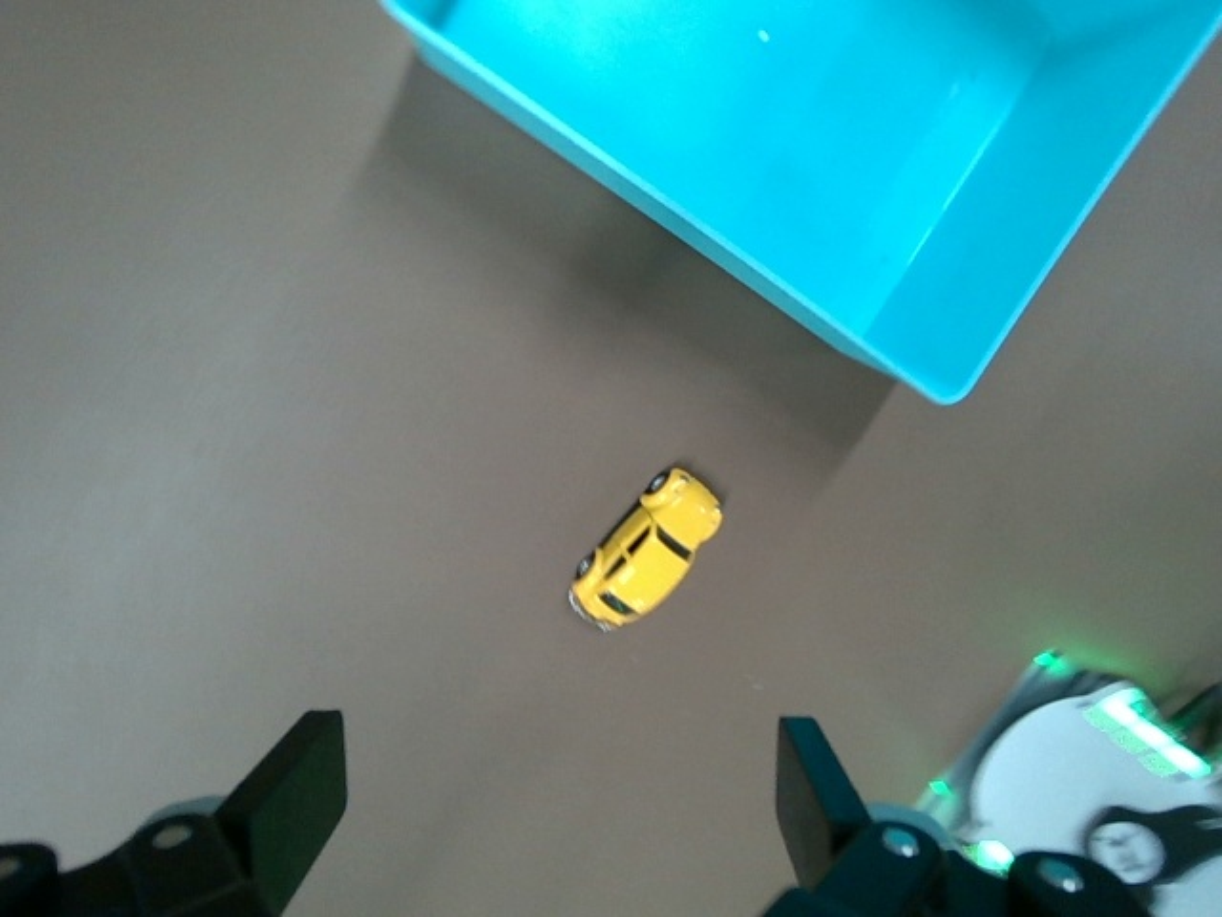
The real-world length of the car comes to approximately 11.3cm.
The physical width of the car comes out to 5.1cm.
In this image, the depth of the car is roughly 43.7cm.
